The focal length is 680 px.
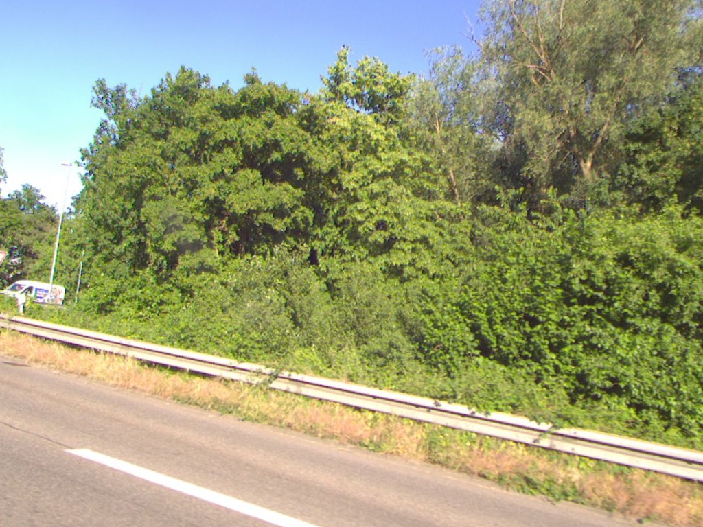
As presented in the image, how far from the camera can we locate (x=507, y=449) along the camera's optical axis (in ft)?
27.5

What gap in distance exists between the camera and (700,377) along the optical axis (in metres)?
11.0

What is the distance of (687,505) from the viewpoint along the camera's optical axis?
7.10 metres

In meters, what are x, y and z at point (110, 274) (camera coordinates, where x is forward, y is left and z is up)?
(27.67, 9.94, -0.45)

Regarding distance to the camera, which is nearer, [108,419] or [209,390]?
[108,419]

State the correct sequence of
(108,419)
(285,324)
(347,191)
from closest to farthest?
(108,419)
(285,324)
(347,191)

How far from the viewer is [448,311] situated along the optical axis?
1293cm

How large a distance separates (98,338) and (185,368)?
249 centimetres

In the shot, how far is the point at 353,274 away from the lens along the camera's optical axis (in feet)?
85.9

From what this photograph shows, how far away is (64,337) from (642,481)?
10.8 m

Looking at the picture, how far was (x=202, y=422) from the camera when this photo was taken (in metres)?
9.59

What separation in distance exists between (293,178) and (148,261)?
6912 millimetres

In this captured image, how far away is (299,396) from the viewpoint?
1009 centimetres

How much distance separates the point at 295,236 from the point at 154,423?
61.1 feet

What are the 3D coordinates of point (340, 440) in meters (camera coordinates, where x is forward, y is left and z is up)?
(9.18, 0.15, -2.34)

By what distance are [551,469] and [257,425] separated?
4.18 meters

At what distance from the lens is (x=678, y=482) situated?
7459 millimetres

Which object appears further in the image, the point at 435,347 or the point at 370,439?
the point at 435,347

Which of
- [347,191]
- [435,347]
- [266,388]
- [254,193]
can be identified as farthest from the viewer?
[347,191]

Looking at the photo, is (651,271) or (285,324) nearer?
(651,271)

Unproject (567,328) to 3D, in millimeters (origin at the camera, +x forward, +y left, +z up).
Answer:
(11813, -3740, -1088)

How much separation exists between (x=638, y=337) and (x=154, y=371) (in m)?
8.52

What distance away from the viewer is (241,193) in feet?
77.5
